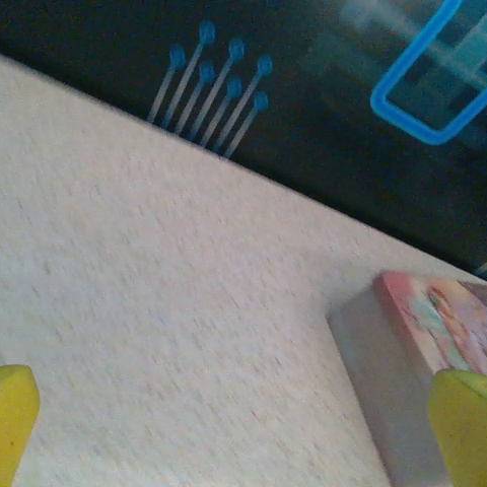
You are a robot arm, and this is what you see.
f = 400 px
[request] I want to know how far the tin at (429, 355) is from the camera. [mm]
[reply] The camera is 326 mm from the tin at (429, 355).
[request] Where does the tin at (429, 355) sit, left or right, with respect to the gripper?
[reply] Confirmed: right.
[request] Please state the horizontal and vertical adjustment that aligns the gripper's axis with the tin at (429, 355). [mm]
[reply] The alignment correction needed for the tin at (429, 355) in the tool frame is 165 mm right and 159 mm down.
